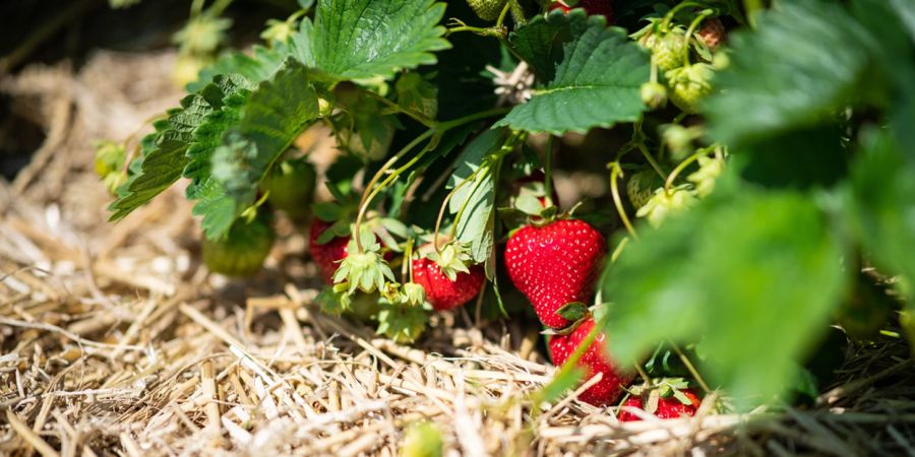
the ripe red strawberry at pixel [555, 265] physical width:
34 millimetres
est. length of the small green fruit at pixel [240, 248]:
31 millimetres
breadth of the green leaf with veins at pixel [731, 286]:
59 millimetres
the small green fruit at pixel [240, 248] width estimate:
21 millimetres
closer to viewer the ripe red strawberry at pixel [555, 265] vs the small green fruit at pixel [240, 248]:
The ripe red strawberry
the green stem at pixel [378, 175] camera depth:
325 millimetres
